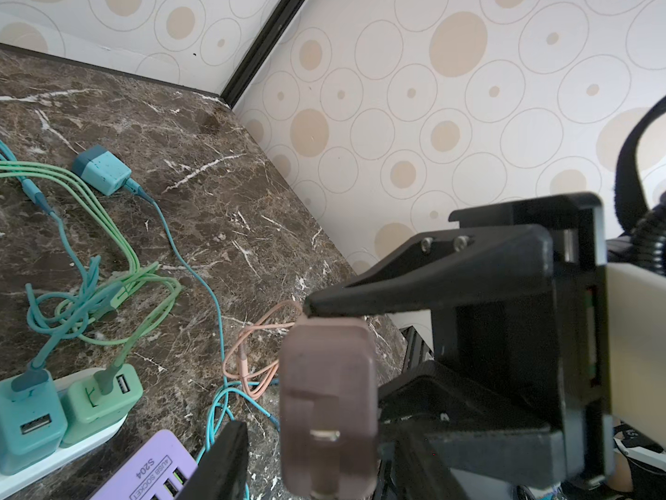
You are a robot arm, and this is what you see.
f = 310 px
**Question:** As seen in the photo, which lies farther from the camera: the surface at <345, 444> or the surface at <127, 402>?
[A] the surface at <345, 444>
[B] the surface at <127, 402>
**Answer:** [B]

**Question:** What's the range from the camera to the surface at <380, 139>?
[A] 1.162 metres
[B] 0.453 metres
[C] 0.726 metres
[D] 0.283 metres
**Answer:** [C]

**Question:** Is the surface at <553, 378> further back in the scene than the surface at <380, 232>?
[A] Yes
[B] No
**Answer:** [B]

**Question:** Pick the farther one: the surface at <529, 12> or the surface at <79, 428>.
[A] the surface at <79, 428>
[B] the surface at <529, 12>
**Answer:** [B]

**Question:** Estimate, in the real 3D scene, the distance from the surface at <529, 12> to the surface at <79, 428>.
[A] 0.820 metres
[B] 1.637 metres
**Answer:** [A]

